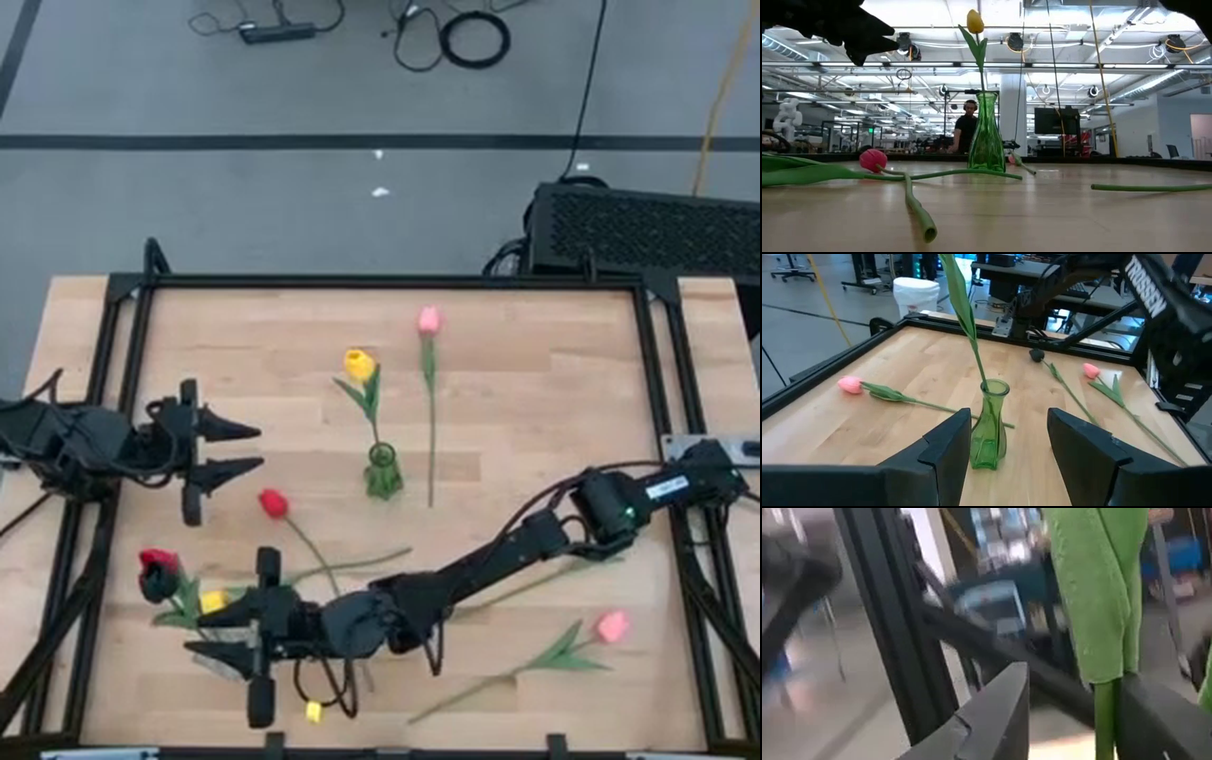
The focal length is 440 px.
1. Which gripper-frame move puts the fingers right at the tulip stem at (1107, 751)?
0.7 cm to the right; 1.2 cm down; 1.4 cm back.
